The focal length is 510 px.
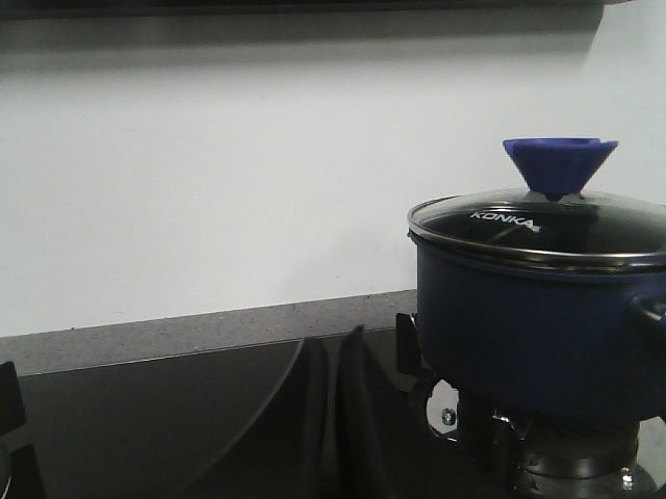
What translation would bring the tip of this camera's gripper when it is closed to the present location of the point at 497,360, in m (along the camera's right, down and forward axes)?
(0.085, 0.034, 0.148)

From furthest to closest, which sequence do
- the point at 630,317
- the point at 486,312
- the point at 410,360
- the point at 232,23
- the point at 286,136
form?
the point at 286,136 > the point at 232,23 > the point at 410,360 > the point at 486,312 > the point at 630,317

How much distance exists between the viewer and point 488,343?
0.27 m

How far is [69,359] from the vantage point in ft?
1.59

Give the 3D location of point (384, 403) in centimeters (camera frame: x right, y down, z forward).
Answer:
(0.8, 2.9, 8.4)

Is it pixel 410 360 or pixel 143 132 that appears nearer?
pixel 410 360

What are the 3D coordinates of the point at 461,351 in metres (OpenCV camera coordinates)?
(0.070, 0.067, 0.281)

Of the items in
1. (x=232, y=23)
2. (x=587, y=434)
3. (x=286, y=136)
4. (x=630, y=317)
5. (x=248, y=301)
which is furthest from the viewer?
(x=248, y=301)

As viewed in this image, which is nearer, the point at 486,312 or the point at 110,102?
the point at 486,312

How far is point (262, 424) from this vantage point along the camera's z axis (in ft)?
0.25

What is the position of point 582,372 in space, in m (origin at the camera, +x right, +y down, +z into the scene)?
(0.119, 0.069, 0.248)

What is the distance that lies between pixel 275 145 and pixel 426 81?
0.17 meters

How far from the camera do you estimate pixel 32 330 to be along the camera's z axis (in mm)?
538

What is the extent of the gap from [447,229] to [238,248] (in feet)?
1.03

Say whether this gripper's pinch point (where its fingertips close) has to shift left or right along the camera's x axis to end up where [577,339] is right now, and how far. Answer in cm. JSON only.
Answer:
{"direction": "right", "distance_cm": 11.5}

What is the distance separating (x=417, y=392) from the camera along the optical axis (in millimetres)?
382

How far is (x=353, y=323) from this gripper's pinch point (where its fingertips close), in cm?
41.0

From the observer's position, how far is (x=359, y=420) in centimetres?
7.9

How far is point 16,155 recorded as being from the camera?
0.49 meters

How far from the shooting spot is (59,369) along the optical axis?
1.525 feet

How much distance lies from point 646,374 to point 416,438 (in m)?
0.22

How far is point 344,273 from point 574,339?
0.35m

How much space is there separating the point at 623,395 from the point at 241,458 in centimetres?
24.4

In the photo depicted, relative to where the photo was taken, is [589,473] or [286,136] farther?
[286,136]

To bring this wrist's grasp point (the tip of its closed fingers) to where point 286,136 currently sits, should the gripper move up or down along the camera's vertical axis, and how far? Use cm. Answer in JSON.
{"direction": "up", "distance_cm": 12.8}

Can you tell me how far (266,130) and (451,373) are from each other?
1.060ft

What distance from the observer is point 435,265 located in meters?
0.29
